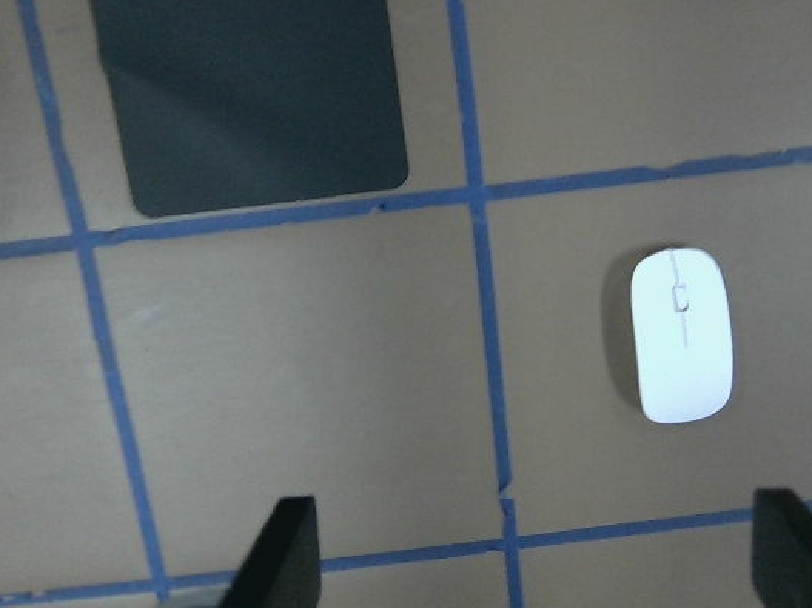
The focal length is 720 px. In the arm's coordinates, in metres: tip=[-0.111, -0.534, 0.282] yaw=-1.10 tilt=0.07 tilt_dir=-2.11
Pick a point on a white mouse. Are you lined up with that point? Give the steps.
White mouse: pixel (681, 322)
Where the gripper would land: (484, 272)
Gap right in the image ~ 0.116 m
Gap up in the image ~ -0.030 m
Image right, in the arm's axes = (cos(yaw), sin(yaw)) = (cos(-1.10), sin(-1.10)) = (0.454, -0.891)
Image up, in the arm's axes = (-sin(yaw), cos(yaw)) = (0.891, 0.454)
Move = gap right * image right + gap up * image up = 0.116 * (0.454, -0.891) + (-0.030) * (0.891, 0.454) = (0.026, -0.117) m
New position = tip + move = (-0.111, -0.534) + (0.026, -0.117) = (-0.085, -0.651) m
Length of the move = sqrt(0.026**2 + (-0.117)**2) = 0.120 m
Lined up (within 0.02 m)? 0.120 >= 0.02, so no
